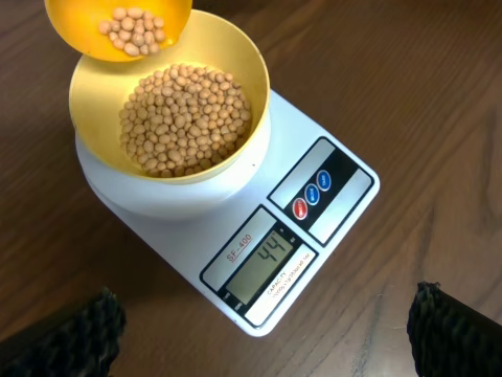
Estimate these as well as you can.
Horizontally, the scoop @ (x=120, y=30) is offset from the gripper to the left.
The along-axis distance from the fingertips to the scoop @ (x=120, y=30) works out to 13.5 centimetres.
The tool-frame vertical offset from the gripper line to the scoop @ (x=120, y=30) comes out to 6.9 centimetres up.
